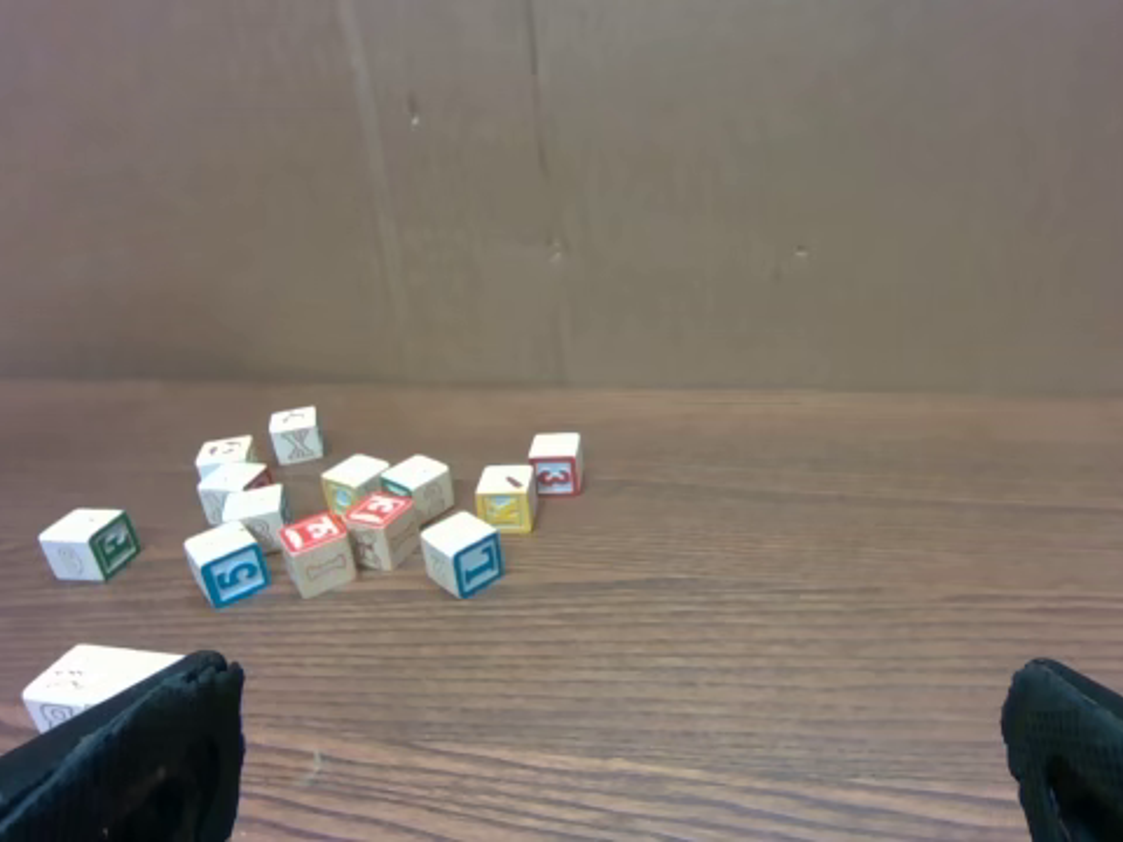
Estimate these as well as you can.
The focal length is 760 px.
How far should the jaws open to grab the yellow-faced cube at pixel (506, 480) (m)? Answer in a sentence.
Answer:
Edge to edge, the yellow-faced cube at pixel (506, 480) spans 0.034 meters.
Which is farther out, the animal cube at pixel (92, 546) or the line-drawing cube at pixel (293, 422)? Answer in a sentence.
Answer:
Checking the animal cube at pixel (92, 546) against the line-drawing cube at pixel (293, 422), the farther from the camera turns out to be the line-drawing cube.
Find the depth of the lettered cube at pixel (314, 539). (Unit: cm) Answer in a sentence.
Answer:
The distance between the lens and the lettered cube at pixel (314, 539) is 40.4 centimeters.
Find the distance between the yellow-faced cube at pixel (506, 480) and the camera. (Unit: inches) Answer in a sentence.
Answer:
The yellow-faced cube at pixel (506, 480) is at a depth of 17.7 inches.
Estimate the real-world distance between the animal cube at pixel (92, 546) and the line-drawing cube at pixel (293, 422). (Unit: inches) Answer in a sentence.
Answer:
The Euclidean distance from the animal cube at pixel (92, 546) to the line-drawing cube at pixel (293, 422) measures 6.0 inches.
